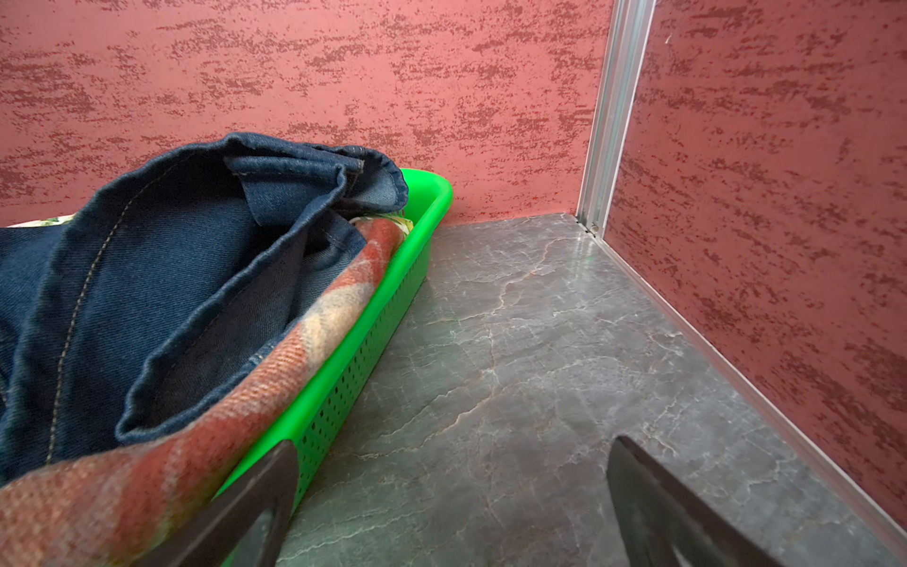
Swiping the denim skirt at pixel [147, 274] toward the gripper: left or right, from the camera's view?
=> Right
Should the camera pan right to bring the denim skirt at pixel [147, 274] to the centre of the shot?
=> No
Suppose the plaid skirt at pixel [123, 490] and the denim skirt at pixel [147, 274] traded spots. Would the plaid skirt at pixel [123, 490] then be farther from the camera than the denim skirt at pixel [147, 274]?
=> Yes
